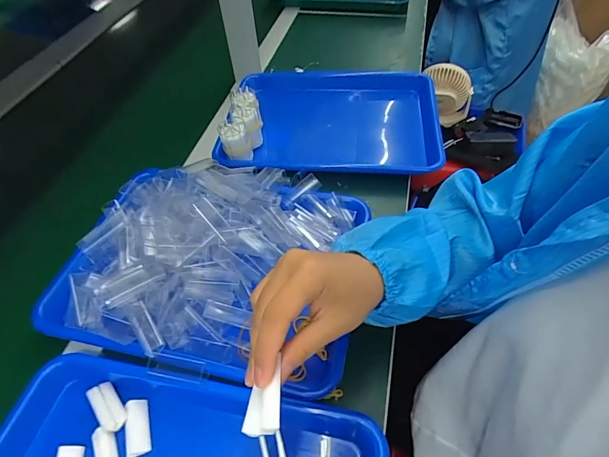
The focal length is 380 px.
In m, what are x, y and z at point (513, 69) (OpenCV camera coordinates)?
(0.637, -0.483, 1.152)

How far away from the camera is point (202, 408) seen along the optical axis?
35.9 centimetres

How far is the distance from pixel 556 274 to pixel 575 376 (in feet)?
0.214

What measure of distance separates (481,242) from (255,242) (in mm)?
238

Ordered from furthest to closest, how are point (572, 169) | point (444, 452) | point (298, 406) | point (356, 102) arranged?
point (356, 102)
point (444, 452)
point (298, 406)
point (572, 169)

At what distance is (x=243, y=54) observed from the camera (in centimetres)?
94.9

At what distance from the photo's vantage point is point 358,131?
0.711 meters

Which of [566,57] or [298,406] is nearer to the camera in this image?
[298,406]

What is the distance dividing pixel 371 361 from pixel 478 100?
1042 mm

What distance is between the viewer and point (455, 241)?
346 millimetres

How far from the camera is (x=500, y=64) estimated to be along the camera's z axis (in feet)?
3.682

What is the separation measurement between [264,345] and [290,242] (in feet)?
0.721

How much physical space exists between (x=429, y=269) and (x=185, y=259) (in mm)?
253

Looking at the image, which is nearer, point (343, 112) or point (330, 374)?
point (330, 374)

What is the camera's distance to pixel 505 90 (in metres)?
1.193

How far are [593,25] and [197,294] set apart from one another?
5.476ft

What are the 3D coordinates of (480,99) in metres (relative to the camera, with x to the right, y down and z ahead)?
(0.542, -0.398, 1.165)

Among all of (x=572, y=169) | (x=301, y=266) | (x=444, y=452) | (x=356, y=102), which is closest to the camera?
(x=301, y=266)

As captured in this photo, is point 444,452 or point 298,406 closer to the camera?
point 298,406

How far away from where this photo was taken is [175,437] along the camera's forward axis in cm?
34.7

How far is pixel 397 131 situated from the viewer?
689 millimetres

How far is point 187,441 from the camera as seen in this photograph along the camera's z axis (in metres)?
0.344

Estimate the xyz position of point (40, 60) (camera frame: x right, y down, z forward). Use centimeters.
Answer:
(-57.4, -36.5, 83.5)
